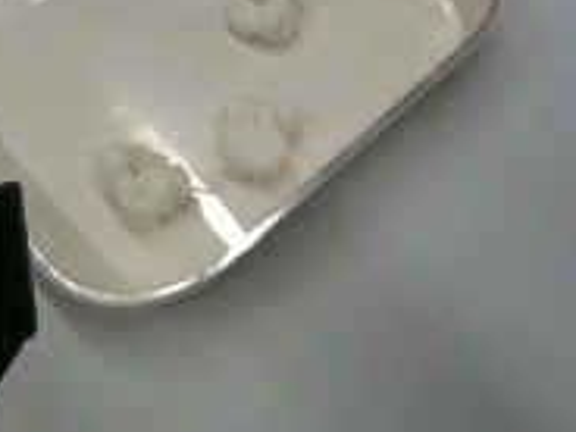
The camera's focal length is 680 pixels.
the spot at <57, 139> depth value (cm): 19.6
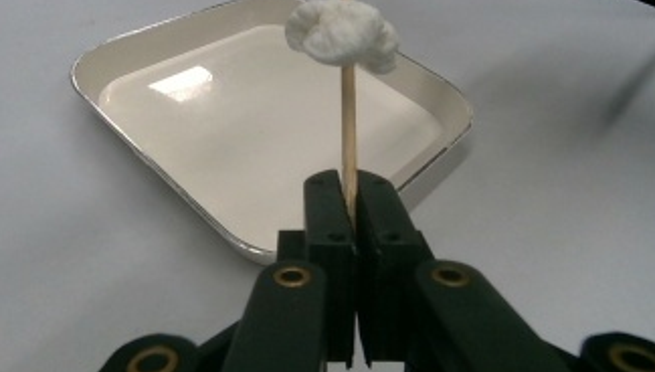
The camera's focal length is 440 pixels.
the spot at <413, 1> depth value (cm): 34.4
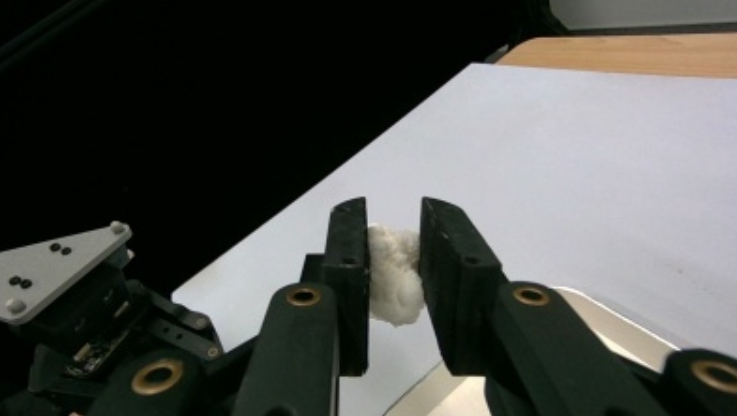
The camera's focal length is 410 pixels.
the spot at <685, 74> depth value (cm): 36.2
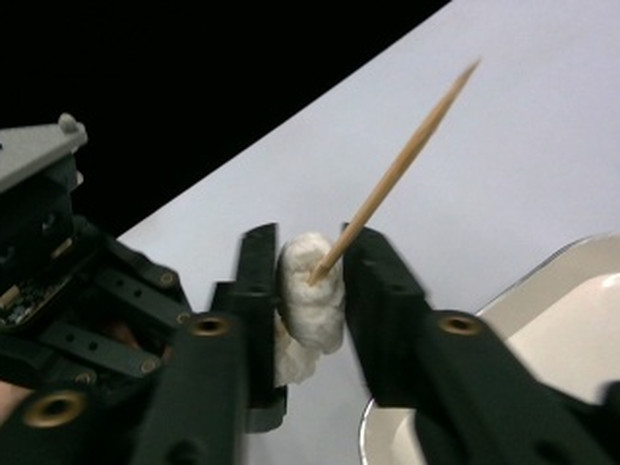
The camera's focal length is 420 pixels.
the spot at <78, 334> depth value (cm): 11.5
